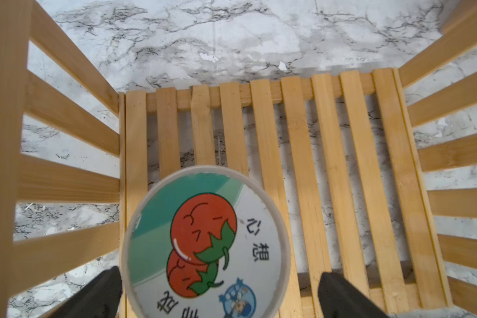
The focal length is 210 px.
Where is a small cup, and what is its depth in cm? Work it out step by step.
Position in the image: (206, 255)
Opposite edges: (120, 258), (290, 254)
Span in pixels = sqrt((290 - 120)^2 + (258 - 254)^2) = 170 px
Actual span: about 8.3 cm
Depth = focal length * actual span / span in pixels = 210 * 8.3 / 170 = 10.3 cm
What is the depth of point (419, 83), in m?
0.24
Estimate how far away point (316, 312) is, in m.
0.18
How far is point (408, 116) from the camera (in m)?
0.21
